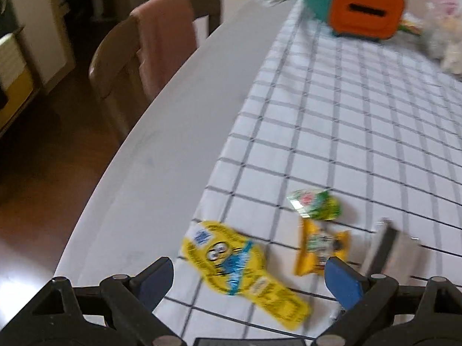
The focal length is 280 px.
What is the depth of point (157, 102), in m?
0.350
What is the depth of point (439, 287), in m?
0.077
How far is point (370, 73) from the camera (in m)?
0.439
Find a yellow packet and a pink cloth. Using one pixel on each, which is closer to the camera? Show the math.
Yellow packet: at (230, 263), depth: about 22.9 cm
Pink cloth: at (166, 30), depth: about 53.3 cm
Compare the depths: 22.9 < 53.3
Closer to the camera: yellow packet
